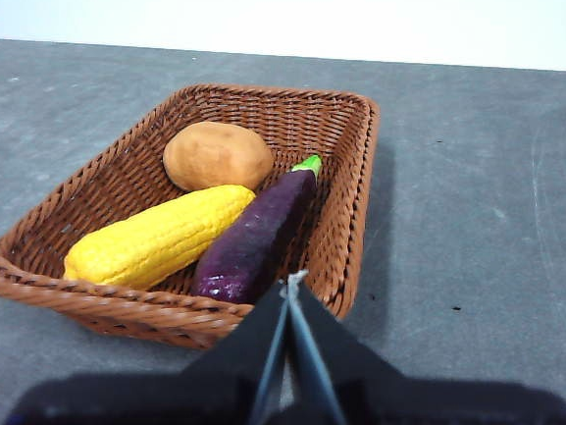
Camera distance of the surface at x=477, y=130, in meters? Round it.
0.49 meters from the camera.
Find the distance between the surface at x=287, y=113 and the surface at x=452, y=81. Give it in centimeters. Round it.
About 31 centimeters, straight-line.
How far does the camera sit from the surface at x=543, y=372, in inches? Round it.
Roughly 10 inches from the viewpoint.
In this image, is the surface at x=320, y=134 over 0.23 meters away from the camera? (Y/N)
Y
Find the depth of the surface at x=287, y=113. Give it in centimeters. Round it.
42 centimeters, roughly.
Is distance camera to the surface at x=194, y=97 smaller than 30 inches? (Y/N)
Y
